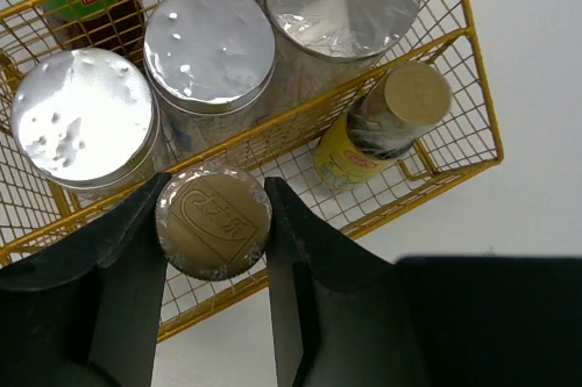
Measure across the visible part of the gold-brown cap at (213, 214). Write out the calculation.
Actual span ~ 2.8 cm
Opposite edges: (213, 164), (213, 280)
Span in the image = 280 - 164 = 116 px
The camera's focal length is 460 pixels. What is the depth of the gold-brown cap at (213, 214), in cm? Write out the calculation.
Distance from the camera = focal length * actual span / span in the image = 460 * 2.8 / 116 = 11.1 cm
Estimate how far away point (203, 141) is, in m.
0.232
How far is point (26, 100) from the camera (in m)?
0.182
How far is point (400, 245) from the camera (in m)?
0.359
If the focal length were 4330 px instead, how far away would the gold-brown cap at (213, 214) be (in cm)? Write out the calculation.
Distance from the camera = focal length * actual span / span in the image = 4330 * 2.8 / 116 = 104.5 cm
